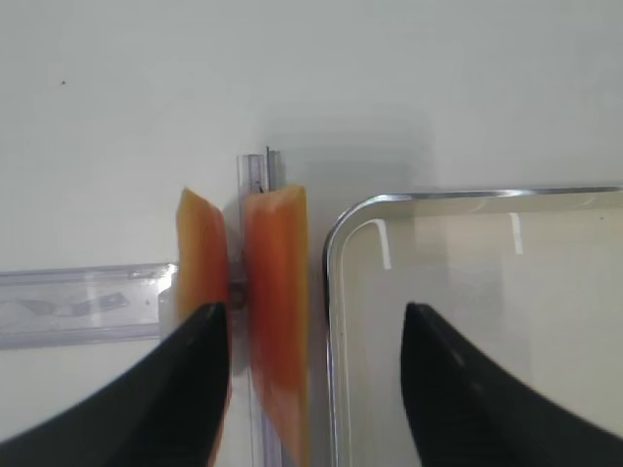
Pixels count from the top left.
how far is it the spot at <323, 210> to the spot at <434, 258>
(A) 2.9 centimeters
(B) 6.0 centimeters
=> (B) 6.0 centimeters
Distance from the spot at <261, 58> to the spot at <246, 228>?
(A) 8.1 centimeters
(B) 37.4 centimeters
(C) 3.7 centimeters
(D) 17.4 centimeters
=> (A) 8.1 centimeters
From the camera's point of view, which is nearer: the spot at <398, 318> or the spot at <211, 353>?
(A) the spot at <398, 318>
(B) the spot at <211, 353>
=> (B) the spot at <211, 353>
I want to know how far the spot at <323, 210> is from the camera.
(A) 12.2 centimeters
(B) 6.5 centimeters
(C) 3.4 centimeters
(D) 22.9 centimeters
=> (D) 22.9 centimeters
